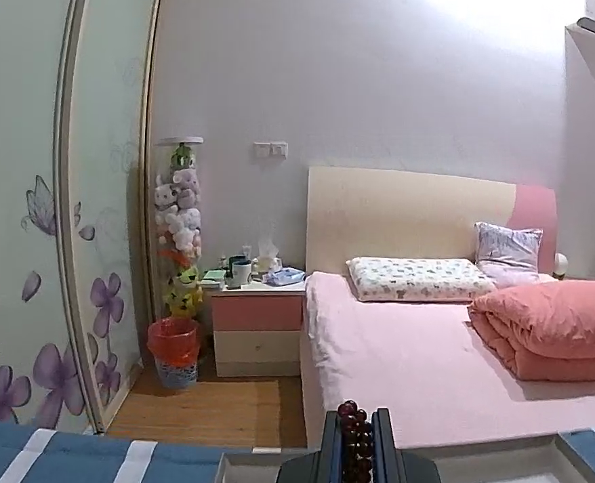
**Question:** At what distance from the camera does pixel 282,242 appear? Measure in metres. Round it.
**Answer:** 2.24

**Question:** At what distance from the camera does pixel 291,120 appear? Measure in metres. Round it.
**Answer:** 2.16

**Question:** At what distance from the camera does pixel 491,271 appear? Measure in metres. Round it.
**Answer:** 1.96

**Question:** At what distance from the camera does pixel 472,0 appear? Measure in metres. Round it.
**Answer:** 2.05

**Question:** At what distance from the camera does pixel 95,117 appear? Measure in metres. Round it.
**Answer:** 1.53

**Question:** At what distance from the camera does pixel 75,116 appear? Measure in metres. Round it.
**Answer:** 1.34

